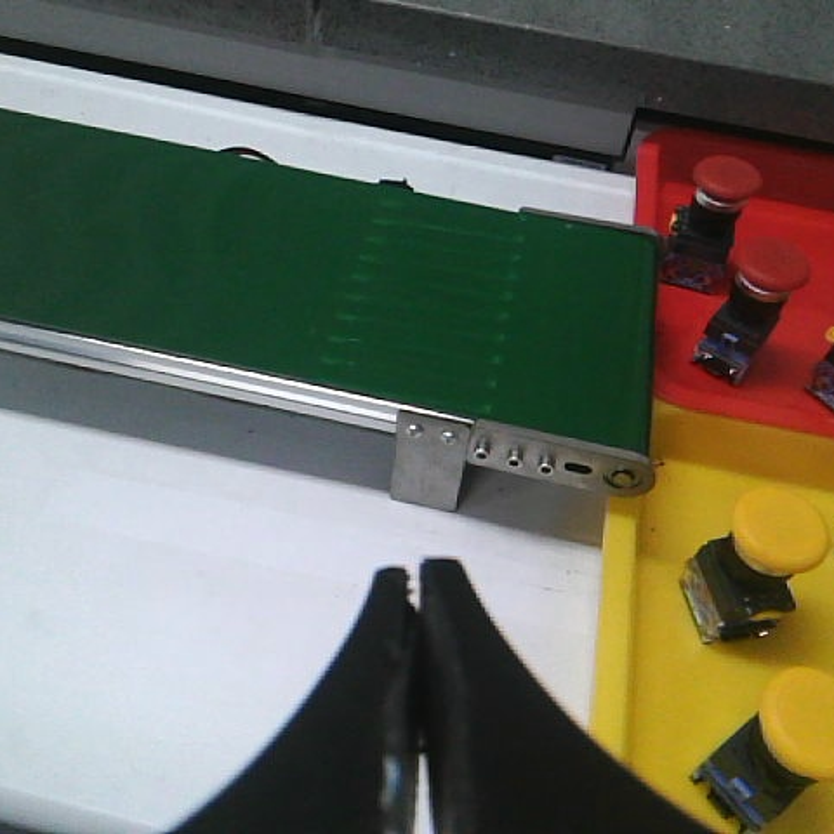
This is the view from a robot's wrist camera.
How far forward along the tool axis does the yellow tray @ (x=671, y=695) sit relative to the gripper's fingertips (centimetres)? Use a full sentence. The remaining forward travel before the fingers are even with the yellow tray @ (x=671, y=695) is 20.2 cm.
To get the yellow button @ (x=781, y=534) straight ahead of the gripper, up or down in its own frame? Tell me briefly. Move down.
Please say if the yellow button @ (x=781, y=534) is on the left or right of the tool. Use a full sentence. In this image, the yellow button @ (x=781, y=534) sits on the gripper's right.
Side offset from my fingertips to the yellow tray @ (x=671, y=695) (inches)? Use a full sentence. The lateral move that lines the hand up with the yellow tray @ (x=671, y=695) is 4.2 in to the right.
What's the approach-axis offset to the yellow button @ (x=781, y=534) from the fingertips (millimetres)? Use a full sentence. In the pointing direction, the distance still to close between the jaws and the yellow button @ (x=781, y=534) is 196 mm.
